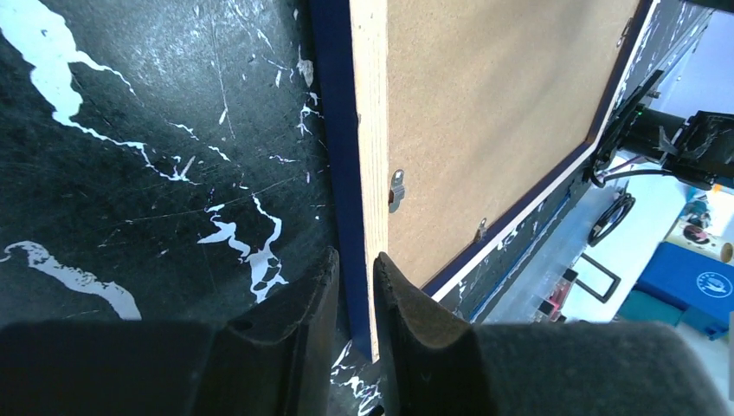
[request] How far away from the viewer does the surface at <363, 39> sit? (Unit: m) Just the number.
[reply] 0.111
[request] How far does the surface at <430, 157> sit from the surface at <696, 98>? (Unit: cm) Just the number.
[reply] 81.8
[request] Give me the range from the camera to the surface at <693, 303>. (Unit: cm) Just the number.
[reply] 213.2
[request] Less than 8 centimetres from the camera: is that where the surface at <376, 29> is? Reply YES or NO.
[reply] NO
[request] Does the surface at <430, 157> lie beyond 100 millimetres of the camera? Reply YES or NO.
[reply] YES
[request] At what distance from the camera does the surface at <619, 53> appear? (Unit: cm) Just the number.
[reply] 35.2
